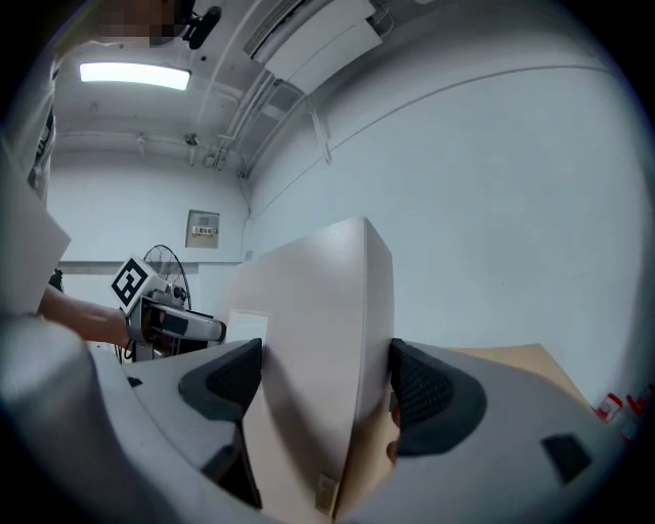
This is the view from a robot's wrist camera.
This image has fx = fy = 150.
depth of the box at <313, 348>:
71 millimeters
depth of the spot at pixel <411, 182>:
695 millimeters
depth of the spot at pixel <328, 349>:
67 millimeters
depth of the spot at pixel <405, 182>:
719 millimeters
